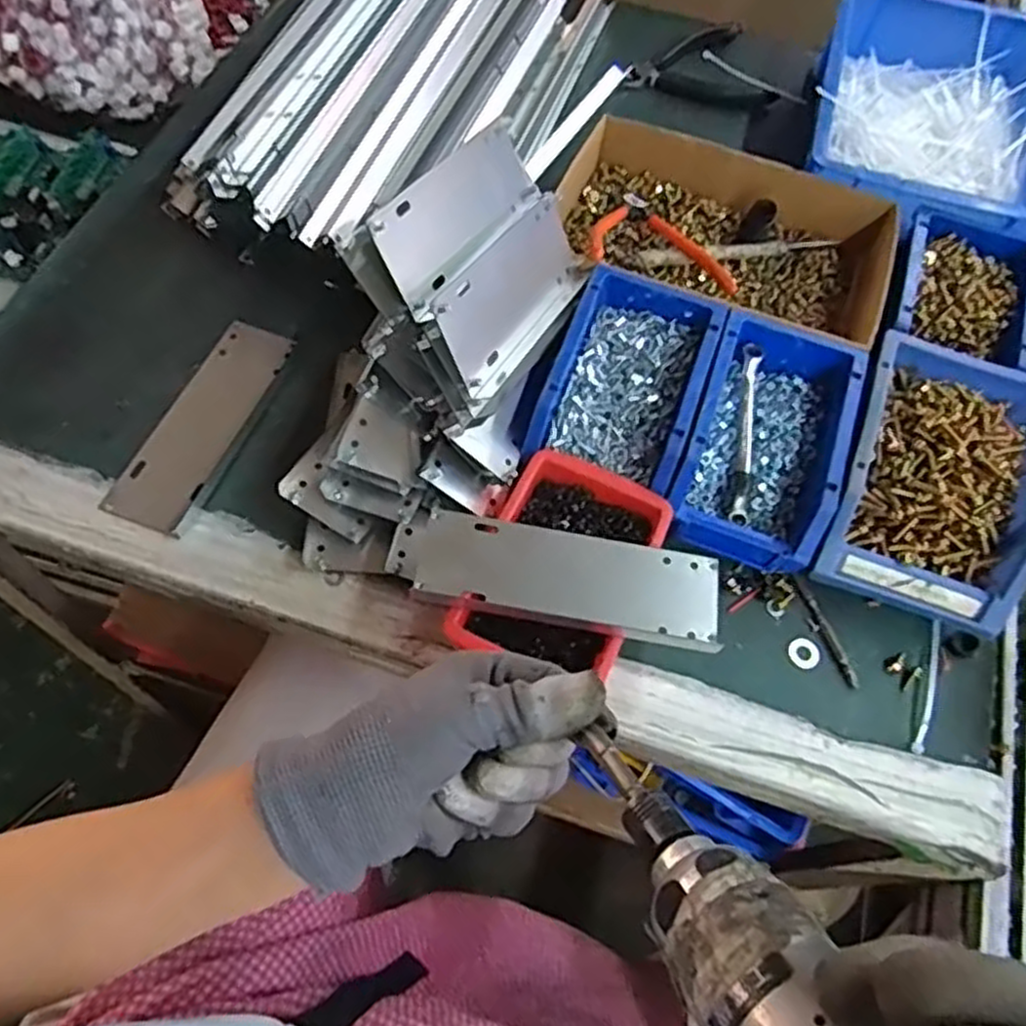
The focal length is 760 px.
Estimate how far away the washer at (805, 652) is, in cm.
51.1
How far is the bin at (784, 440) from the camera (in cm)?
53.4
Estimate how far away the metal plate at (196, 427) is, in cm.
55.5
